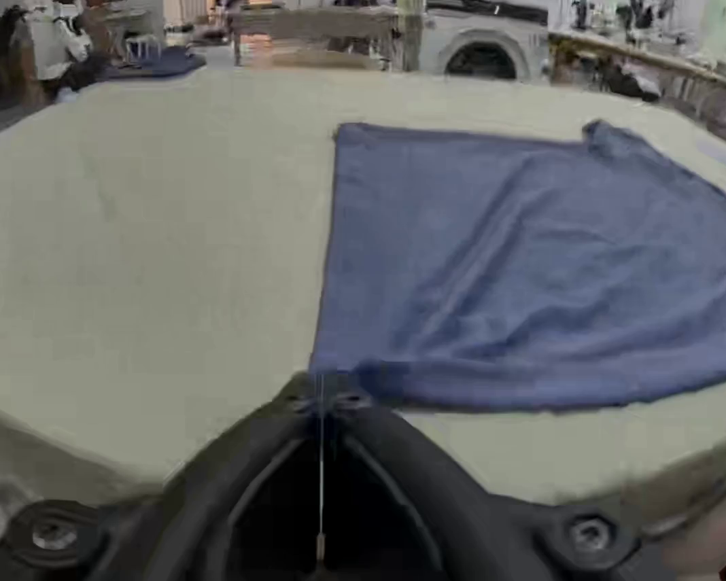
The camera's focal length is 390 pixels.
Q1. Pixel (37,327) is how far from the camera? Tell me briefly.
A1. The z-distance from the camera to pixel (37,327) is 9.1 in.

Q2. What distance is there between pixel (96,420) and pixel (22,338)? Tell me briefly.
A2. The distance of pixel (96,420) from pixel (22,338) is about 4.2 in.

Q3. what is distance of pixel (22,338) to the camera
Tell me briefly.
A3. Seen from the camera, pixel (22,338) lies at a depth of 8.7 in.

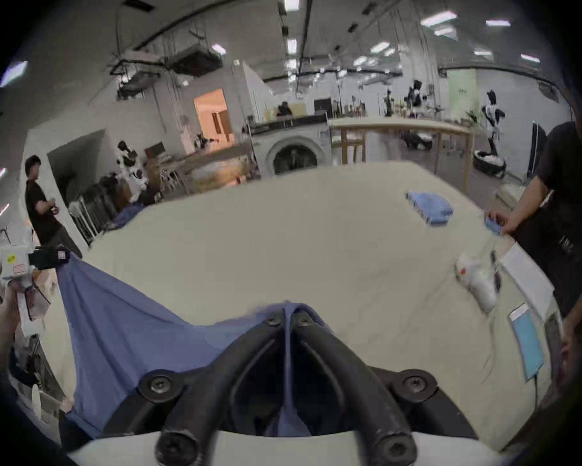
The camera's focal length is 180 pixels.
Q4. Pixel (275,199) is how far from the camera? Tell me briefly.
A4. The z-distance from the camera to pixel (275,199) is 26.4 in.

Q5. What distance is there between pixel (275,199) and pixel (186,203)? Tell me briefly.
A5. The distance of pixel (275,199) from pixel (186,203) is about 21.2 in.

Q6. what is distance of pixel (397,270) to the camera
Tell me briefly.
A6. Seen from the camera, pixel (397,270) lies at a depth of 12.6 in.

